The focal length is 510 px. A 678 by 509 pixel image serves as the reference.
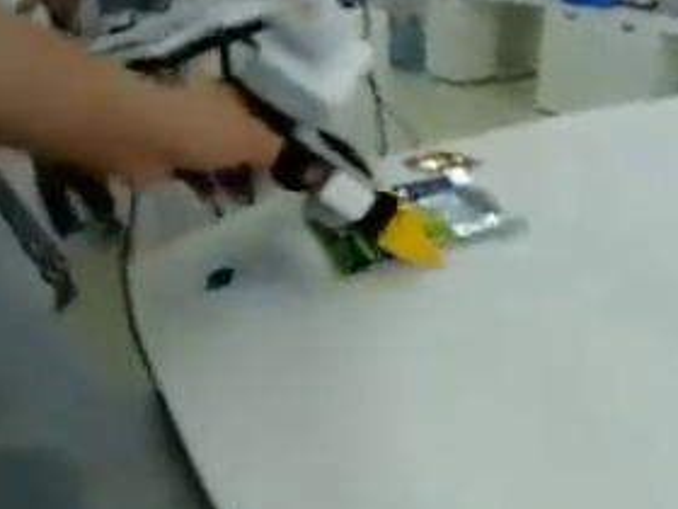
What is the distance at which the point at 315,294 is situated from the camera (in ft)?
1.13

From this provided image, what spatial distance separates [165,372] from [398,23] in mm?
4372

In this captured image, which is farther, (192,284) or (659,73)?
(659,73)

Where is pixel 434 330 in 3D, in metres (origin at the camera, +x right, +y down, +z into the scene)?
(0.056, 0.045, 0.295)

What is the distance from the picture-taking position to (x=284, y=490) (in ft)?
0.71

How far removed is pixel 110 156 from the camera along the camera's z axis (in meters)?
0.27

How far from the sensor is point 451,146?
553 millimetres

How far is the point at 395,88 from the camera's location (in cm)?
360.2

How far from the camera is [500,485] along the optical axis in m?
0.20

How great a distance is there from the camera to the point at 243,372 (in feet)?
0.95

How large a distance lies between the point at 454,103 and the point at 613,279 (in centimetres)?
308.9

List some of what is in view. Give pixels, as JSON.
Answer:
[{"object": "pack", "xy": [434, 214]}]

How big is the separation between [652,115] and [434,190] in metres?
0.46

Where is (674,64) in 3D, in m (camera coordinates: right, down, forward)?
(1.699, -1.137, 2.194)

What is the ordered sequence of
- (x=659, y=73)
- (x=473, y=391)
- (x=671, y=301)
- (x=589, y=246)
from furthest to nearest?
1. (x=659, y=73)
2. (x=589, y=246)
3. (x=671, y=301)
4. (x=473, y=391)

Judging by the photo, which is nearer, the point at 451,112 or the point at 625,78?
the point at 625,78

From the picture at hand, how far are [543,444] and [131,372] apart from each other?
25.7cm

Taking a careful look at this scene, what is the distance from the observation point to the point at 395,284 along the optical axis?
1.116 ft
